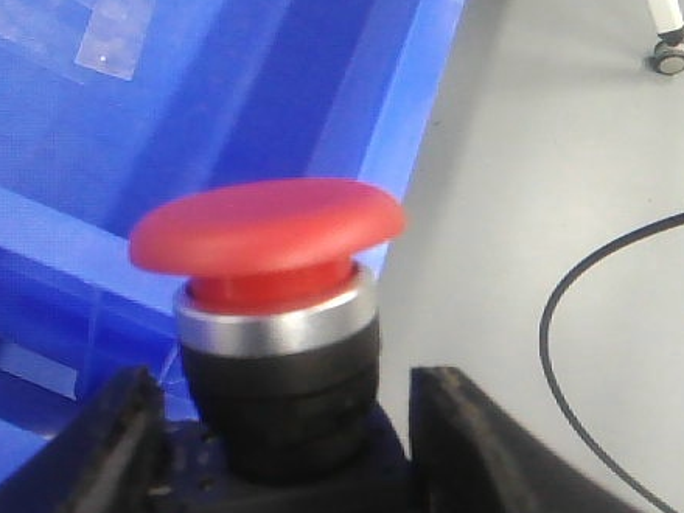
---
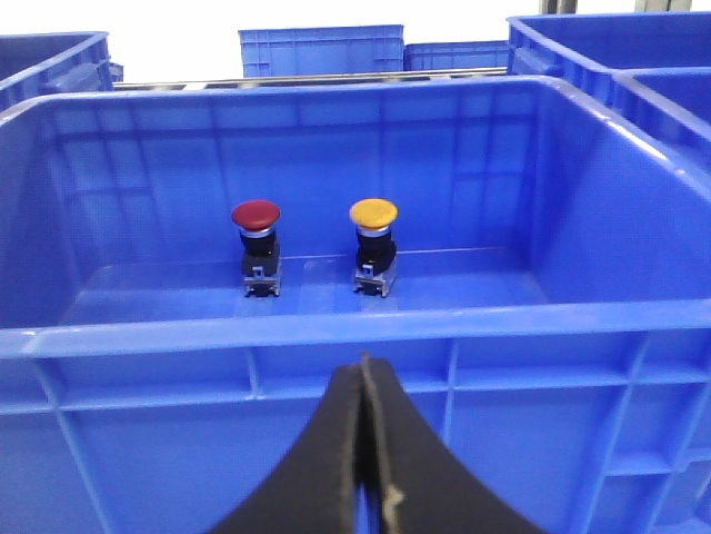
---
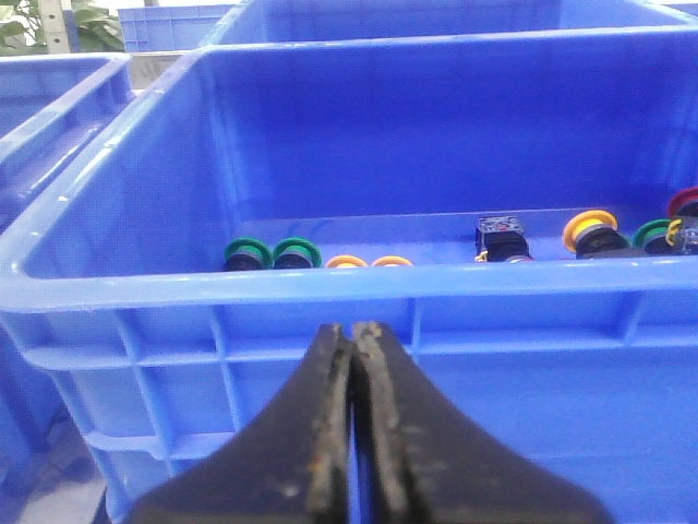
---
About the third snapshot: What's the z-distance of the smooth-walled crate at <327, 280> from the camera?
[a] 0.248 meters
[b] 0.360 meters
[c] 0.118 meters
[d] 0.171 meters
d
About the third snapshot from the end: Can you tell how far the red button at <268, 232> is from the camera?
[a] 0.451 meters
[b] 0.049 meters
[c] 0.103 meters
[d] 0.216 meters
c
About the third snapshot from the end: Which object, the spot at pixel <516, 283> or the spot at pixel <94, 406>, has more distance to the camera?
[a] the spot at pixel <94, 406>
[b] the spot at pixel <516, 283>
b
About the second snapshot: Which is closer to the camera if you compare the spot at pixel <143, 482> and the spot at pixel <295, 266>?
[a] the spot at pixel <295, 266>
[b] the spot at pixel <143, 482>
b
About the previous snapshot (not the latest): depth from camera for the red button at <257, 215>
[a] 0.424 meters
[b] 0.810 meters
a
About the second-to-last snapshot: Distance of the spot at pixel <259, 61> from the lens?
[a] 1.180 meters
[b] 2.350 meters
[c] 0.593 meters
a
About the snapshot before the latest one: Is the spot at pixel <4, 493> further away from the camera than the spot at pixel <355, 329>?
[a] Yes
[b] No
a
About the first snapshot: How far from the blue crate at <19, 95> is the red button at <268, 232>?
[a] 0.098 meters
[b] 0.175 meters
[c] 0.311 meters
c
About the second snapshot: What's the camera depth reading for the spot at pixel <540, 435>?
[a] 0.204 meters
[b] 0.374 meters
a
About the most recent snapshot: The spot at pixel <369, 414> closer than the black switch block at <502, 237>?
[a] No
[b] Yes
b
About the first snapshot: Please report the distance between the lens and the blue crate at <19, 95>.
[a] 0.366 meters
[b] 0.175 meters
a
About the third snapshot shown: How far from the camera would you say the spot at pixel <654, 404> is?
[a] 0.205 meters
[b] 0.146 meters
a
